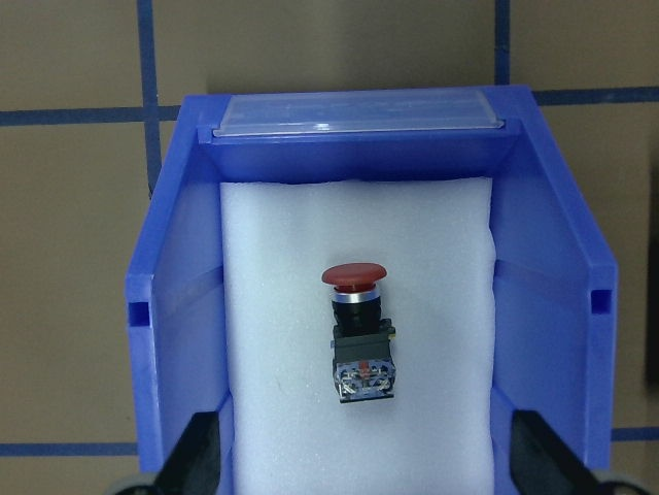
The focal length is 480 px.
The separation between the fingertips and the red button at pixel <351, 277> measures 11.8 cm.
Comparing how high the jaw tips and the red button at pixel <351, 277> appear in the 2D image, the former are lower.
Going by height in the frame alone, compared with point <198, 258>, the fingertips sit lower.
